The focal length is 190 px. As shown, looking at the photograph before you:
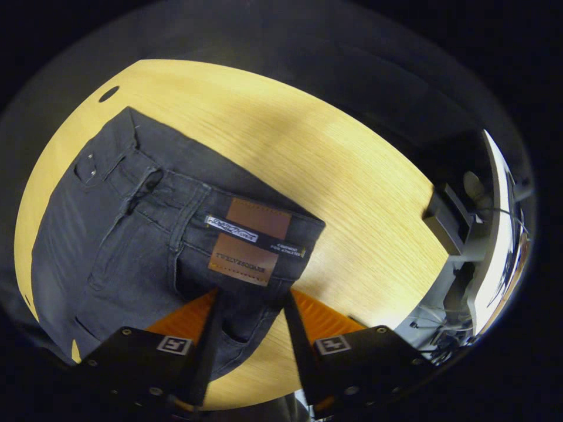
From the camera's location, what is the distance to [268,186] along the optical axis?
0.530ft

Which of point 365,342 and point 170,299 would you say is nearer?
point 365,342

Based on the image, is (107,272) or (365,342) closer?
(365,342)

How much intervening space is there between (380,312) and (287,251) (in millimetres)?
132

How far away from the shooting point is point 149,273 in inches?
4.82

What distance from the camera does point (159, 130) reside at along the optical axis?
16.8 cm

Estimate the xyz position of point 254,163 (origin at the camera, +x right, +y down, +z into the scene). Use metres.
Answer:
(-0.024, -0.050, 0.169)

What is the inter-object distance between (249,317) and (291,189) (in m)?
0.124

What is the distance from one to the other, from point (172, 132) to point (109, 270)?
181mm

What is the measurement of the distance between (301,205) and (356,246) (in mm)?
65

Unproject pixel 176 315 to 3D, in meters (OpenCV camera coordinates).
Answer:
(-0.058, 0.070, 0.082)

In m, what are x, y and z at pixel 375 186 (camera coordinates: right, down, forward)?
(0.095, -0.027, 0.171)

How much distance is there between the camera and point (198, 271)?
0.124 m

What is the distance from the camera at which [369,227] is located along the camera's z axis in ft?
0.532

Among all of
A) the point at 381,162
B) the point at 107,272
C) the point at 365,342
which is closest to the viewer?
the point at 365,342

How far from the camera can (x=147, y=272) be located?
122 millimetres

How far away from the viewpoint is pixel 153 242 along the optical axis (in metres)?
0.129

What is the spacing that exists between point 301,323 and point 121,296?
164 mm

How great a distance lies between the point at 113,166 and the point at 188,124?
104 mm

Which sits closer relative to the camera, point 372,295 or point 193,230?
point 193,230

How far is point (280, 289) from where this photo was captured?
0.128 metres

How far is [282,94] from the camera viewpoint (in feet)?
0.640

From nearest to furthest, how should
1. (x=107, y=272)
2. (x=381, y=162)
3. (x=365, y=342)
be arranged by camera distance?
(x=365, y=342) → (x=107, y=272) → (x=381, y=162)
